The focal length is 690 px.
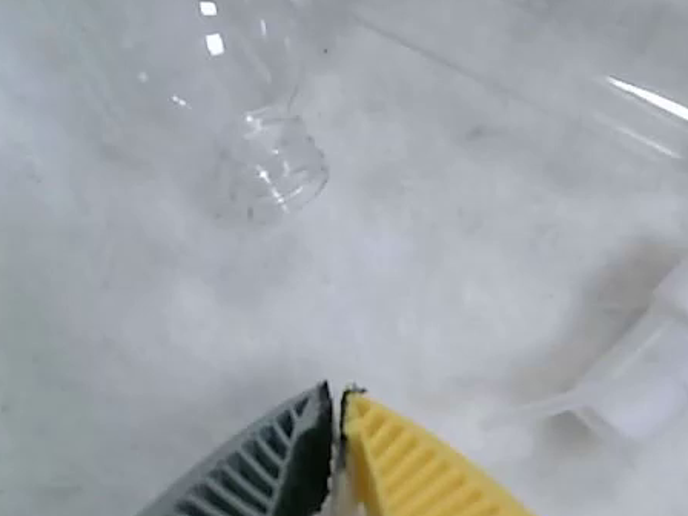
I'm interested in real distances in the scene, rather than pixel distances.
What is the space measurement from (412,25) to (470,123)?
26mm

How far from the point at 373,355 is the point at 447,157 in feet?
0.14

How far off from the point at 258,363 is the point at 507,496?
0.06 metres

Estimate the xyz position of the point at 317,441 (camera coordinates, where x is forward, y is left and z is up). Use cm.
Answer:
(11.4, 0.4, -3.0)

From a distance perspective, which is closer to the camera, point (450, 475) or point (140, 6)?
point (450, 475)

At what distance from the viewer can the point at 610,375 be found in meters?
0.12

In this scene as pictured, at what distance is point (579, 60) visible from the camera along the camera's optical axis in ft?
0.47

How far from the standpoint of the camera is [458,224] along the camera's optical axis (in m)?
0.14

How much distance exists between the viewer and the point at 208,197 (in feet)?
0.51

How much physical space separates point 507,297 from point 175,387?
0.07 meters

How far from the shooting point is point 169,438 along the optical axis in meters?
0.15

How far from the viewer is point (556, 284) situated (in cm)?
13.5

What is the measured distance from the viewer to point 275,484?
10.0cm

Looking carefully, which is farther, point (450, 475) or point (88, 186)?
point (88, 186)

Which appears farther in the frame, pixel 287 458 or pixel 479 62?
pixel 479 62

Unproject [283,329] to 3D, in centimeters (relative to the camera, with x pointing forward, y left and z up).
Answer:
(14.6, 1.3, -1.5)

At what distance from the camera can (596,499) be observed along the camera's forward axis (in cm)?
12.5

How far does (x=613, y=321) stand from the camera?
13.0 centimetres

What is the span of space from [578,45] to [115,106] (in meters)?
0.10

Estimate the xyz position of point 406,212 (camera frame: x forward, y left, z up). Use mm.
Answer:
(145, -13, 9)

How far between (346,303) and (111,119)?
7.2cm
